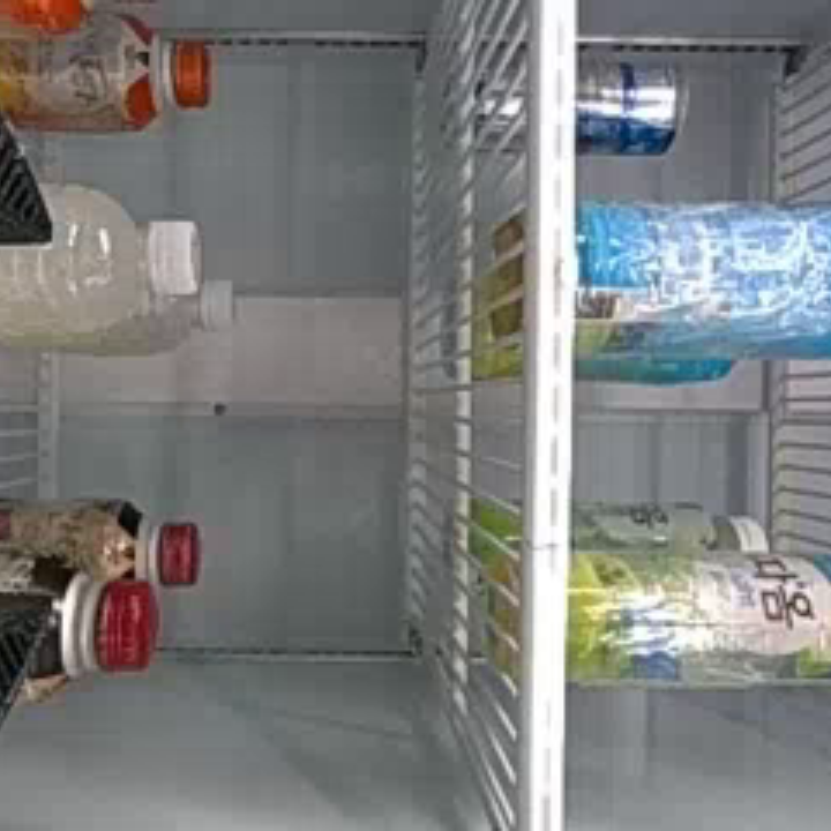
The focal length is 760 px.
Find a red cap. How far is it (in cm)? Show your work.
Position in the image: (129, 600)
Edge pixels: (128, 583), (128, 669)
Size in the image = 669 − 583 = 86 px
Real size ≈ 3.5 cm
Depth = focal length × real size ÷ size in the image = 760 × 3.5 ÷ 86 = 30.9 cm
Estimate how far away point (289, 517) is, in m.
0.604
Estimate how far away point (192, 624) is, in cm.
60.8
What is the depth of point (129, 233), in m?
0.302
